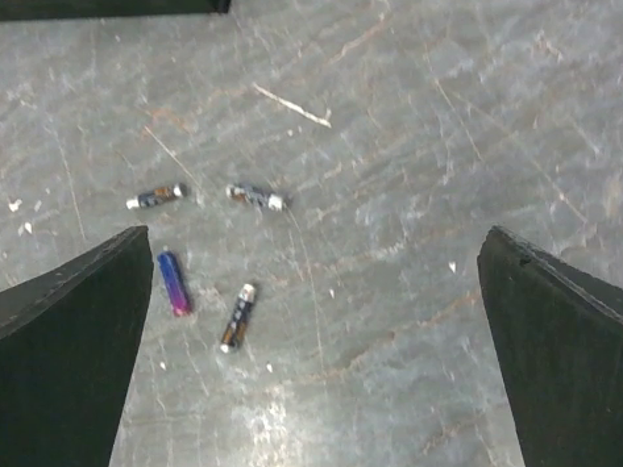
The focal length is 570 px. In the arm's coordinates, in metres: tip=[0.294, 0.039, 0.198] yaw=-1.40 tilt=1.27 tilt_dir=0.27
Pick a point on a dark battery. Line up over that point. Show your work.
Dark battery: pixel (239, 316)
Going straight down, the gripper lands at: (418, 318)
Offset right in the image ≈ -0.107 m
Offset up in the image ≈ 0.003 m
Image right, in the arm's axes = (cos(yaw), sin(yaw)) = (cos(-1.40), sin(-1.40)) = (0.170, -0.985)
Image up, in the arm's axes = (-sin(yaw), cos(yaw)) = (0.985, 0.170)
Move = offset right · image right + offset up · image up = -0.107 · (0.170, -0.985) + 0.003 · (0.985, 0.170) = (-0.015, 0.106) m
New position = tip + move = (0.294, 0.039) + (-0.015, 0.106) = (0.279, 0.145) m
Distance to move = √((-0.015)² + 0.106²) = 0.107 m
Lined up before the move (within 0.02 m)? 0.107 ≥ 0.02, so no
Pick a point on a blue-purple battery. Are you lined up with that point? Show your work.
Blue-purple battery: pixel (174, 282)
Going straight down, the gripper lands at: (418, 318)
Offset right in the image ≈ -0.153 m
Offset up in the image ≈ 0.026 m
Image right, in the arm's axes = (cos(yaw), sin(yaw)) = (cos(-1.40), sin(-1.40)) = (0.170, -0.985)
Image up, in the arm's axes = (-sin(yaw), cos(yaw)) = (0.985, 0.170)
Move = offset right · image right + offset up · image up = -0.153 · (0.170, -0.985) + 0.026 · (0.985, 0.170) = (0.000, 0.155) m
New position = tip + move = (0.294, 0.039) + (0.000, 0.155) = (0.294, 0.194) m
Distance to move = √(0.000² + 0.155²) = 0.155 m
Lined up (within 0.02 m)? 0.155 ≥ 0.02, so no
